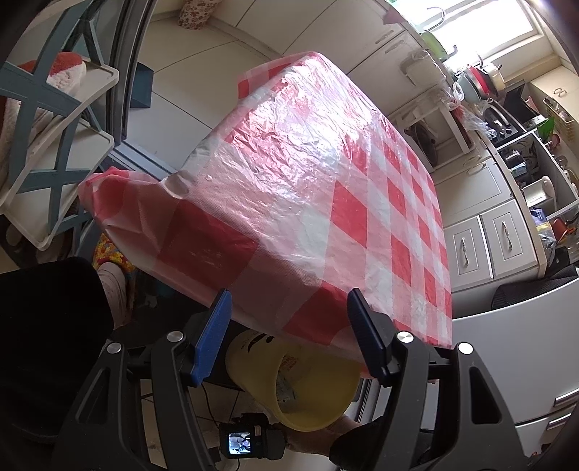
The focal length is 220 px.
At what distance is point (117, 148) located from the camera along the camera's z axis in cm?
45.5

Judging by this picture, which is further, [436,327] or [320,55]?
[320,55]

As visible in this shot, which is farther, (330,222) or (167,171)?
(167,171)

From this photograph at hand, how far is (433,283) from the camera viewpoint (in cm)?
32.2

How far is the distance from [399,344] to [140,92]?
0.882 metres

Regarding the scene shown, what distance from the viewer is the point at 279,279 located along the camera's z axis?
0.484 feet

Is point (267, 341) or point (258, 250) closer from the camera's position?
point (258, 250)

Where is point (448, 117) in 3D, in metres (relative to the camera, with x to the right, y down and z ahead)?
(0.848, -0.622, 0.828)

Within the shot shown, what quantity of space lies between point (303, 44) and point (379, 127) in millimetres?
1043

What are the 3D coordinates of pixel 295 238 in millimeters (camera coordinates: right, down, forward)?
(5, 2, 159)

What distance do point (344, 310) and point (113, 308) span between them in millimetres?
352

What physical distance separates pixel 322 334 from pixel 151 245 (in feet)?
0.510

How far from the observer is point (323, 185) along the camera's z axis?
0.205 meters

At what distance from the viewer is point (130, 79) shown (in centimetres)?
30.3

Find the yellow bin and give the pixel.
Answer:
[293, 384]

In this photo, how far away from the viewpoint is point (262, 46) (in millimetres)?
1000

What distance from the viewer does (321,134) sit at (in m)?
0.238

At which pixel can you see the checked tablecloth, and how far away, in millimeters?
(308,203), 181 millimeters

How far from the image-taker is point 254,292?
150 mm
